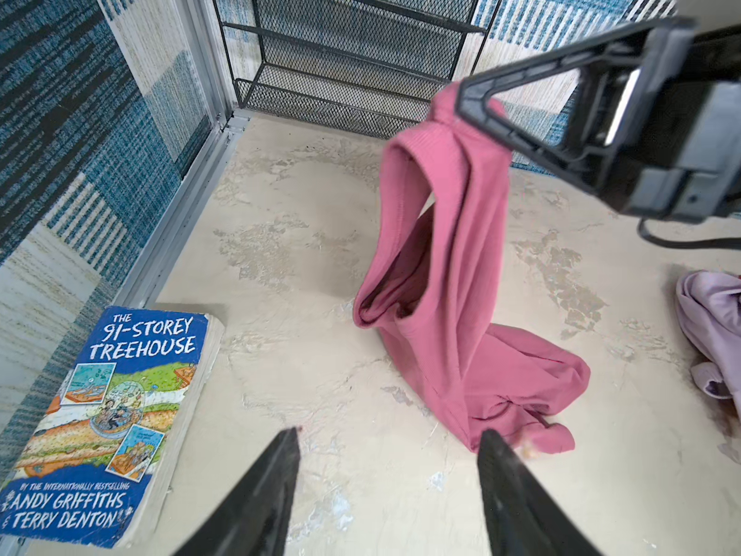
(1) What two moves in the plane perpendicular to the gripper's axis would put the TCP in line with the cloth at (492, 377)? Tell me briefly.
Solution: Move the gripper 0.128m right and 0.186m down.
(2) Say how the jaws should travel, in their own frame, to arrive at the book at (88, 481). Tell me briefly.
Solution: Go 0.266m left, 0.197m down and 0.111m forward.
